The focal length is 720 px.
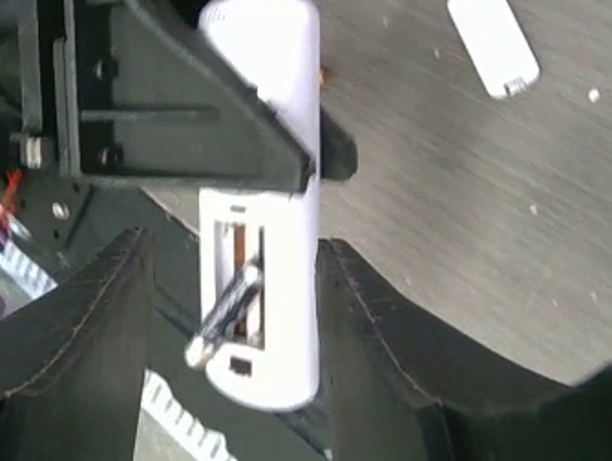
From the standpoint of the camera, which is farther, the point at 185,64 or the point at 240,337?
the point at 240,337

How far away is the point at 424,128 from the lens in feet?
1.276

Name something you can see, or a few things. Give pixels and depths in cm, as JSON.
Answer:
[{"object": "remote control", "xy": [291, 289], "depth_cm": 24.0}]

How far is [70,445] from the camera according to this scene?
3.16 inches

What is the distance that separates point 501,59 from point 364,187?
101mm

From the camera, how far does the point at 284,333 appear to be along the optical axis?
0.802ft

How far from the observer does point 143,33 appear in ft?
0.755

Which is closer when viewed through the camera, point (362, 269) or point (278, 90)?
point (362, 269)

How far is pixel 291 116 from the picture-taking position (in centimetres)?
22.6

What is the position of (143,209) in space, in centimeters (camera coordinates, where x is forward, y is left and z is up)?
(47.9, 11.1, 1.4)

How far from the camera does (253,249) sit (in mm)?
244

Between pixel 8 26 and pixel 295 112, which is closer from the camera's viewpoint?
pixel 295 112

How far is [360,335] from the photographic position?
0.311ft

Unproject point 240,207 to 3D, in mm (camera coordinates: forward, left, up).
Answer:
(241, 22, 8)

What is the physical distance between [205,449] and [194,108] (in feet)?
1.015

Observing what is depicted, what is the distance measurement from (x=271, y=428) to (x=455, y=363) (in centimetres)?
38.4

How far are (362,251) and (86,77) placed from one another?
21.9 centimetres

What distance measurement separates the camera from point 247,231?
243mm
